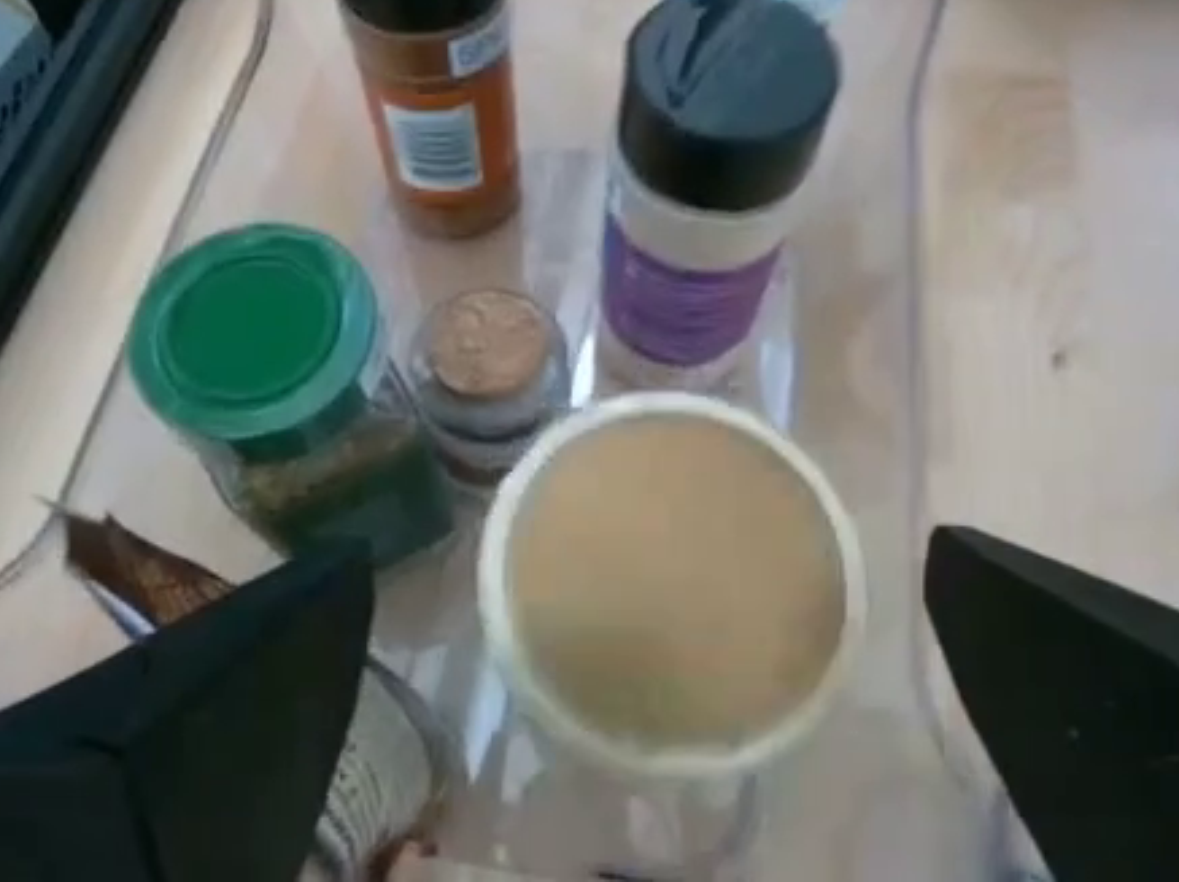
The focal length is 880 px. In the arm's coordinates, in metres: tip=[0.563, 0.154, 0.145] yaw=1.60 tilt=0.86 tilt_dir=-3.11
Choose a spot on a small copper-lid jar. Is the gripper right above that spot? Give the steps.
Small copper-lid jar: pixel (489, 354)
Spot straight below the gripper: (635, 598)
Error right in the picture ≈ -0.028 m
Error up in the picture ≈ 0.072 m
Picture right, in the arm's axes = (cos(yaw), sin(yaw)) = (cos(1.60), sin(1.60)) = (-0.029, 1.000)
Picture up, in the arm's axes = (-sin(yaw), cos(yaw)) = (-1.000, -0.029)
Move = error right * picture right + error up * picture up = -0.028 * (-0.029, 1.000) + 0.072 * (-1.000, -0.029) = (-0.071, -0.030) m
Target = tip + move = (0.563, 0.154) + (-0.071, -0.030) = (0.492, 0.124) m
Length of the move = sqrt((-0.071)^2 + (-0.030)^2) = 0.077 m
Lined up (within 0.02 m)? 0.077 >= 0.02, so no
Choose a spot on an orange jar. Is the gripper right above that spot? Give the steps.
Orange jar: pixel (422, 60)
Spot straight below the gripper: (635, 598)
Error right in the picture ≈ -0.046 m
Error up in the picture ≈ 0.142 m
Picture right, in the arm's axes = (cos(yaw), sin(yaw)) = (cos(1.60), sin(1.60)) = (-0.029, 1.000)
Picture up, in the arm's axes = (-sin(yaw), cos(yaw)) = (-1.000, -0.029)
Move = error right * picture right + error up * picture up = -0.046 * (-0.029, 1.000) + 0.142 * (-1.000, -0.029) = (-0.141, -0.050) m
Target = tip + move = (0.563, 0.154) + (-0.141, -0.050) = (0.422, 0.104) m
Length of the move = sqrt((-0.141)^2 + (-0.050)^2) = 0.150 m
Lined up (within 0.02 m)? 0.150 >= 0.02, so no
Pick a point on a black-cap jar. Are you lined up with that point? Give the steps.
Black-cap jar: pixel (713, 168)
Spot straight below the gripper: (635, 598)
Error right in the picture ≈ 0.019 m
Error up in the picture ≈ 0.087 m
Picture right, in the arm's axes = (cos(yaw), sin(yaw)) = (cos(1.60), sin(1.60)) = (-0.029, 1.000)
Picture up, in the arm's axes = (-sin(yaw), cos(yaw)) = (-1.000, -0.029)
Move = error right * picture right + error up * picture up = 0.019 * (-0.029, 1.000) + 0.087 * (-1.000, -0.029) = (-0.088, 0.016) m
Target = tip + move = (0.563, 0.154) + (-0.088, 0.016) = (0.475, 0.170) m
Length of the move = sqrt((-0.088)^2 + 0.016^2) = 0.089 m
Lined up (within 0.02 m)? 0.089 >= 0.02, so no
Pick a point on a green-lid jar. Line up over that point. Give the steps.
Green-lid jar: pixel (263, 373)
Spot straight below the gripper: (635, 598)
Error right in the picture ≈ -0.059 m
Error up in the picture ≈ 0.038 m
Picture right, in the arm's axes = (cos(yaw), sin(yaw)) = (cos(1.60), sin(1.60)) = (-0.029, 1.000)
Picture up, in the arm's axes = (-sin(yaw), cos(yaw)) = (-1.000, -0.029)
Move = error right * picture right + error up * picture up = -0.059 * (-0.029, 1.000) + 0.038 * (-1.000, -0.029) = (-0.036, -0.060) m
Target = tip + move = (0.563, 0.154) + (-0.036, -0.060) = (0.527, 0.094) m
Length of the move = sqrt((-0.036)^2 + (-0.060)^2) = 0.070 m
Lined up already (within 0.02 m)? 0.070 >= 0.02, so no
